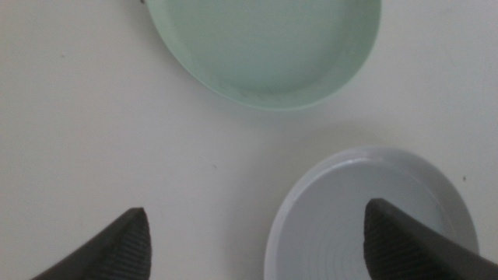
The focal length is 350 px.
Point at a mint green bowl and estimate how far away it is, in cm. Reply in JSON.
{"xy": [274, 51], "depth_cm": 29.6}
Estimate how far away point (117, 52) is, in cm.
26.3
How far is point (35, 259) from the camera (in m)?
0.23
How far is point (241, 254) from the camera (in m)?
0.27
